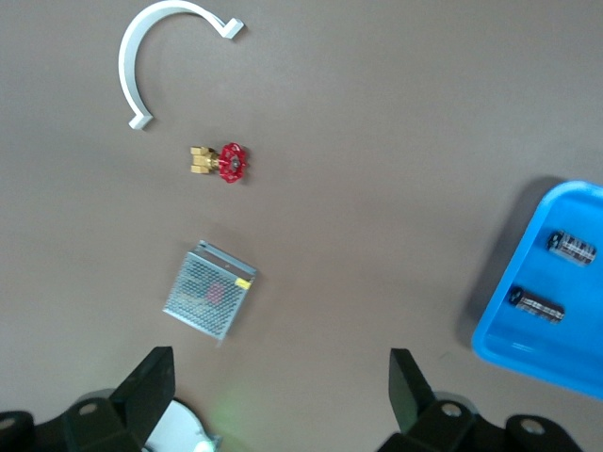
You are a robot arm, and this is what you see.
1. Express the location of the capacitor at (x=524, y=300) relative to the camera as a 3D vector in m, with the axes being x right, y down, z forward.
(0.287, 0.093, 0.472)
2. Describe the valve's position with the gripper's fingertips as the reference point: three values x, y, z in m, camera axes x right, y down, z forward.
(-0.085, -0.146, 0.299)
